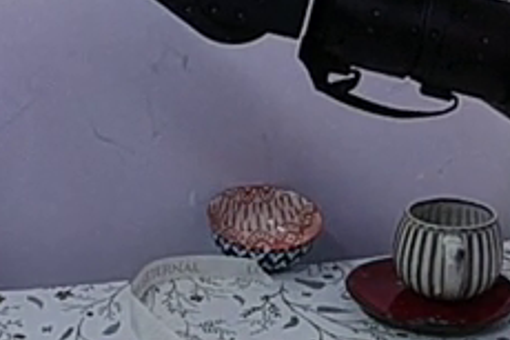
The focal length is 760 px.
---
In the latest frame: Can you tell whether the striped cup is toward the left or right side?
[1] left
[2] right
2
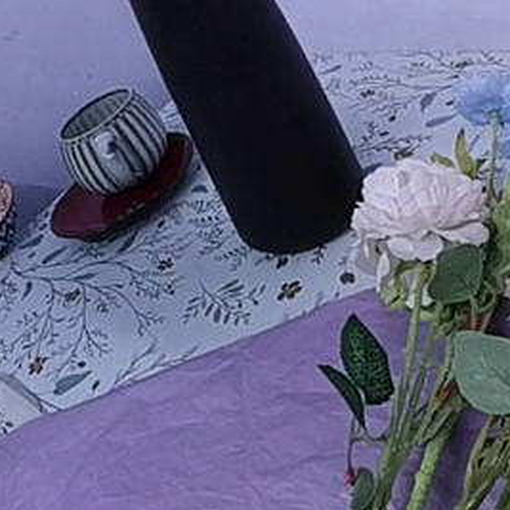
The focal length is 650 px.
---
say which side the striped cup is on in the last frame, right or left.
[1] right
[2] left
2
